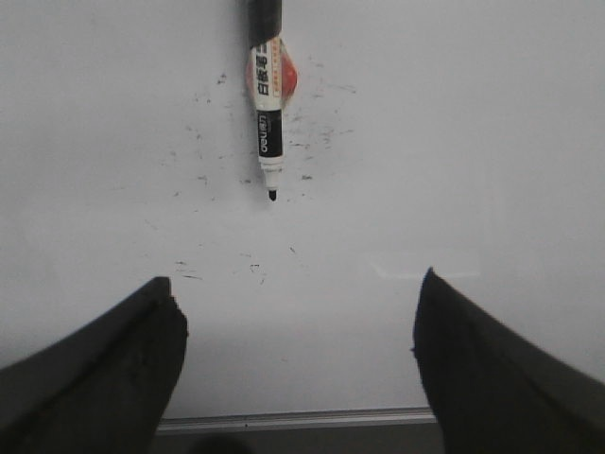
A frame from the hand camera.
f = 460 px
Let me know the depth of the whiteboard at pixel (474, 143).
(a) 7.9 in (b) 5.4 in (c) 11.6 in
c
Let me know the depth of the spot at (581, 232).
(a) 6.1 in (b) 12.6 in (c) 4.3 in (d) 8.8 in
b
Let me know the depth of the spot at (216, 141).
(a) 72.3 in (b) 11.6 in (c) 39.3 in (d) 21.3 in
b
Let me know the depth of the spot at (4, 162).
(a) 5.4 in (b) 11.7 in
b
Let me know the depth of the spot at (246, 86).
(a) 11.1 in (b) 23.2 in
a
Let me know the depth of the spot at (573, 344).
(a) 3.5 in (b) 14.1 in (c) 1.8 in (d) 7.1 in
b
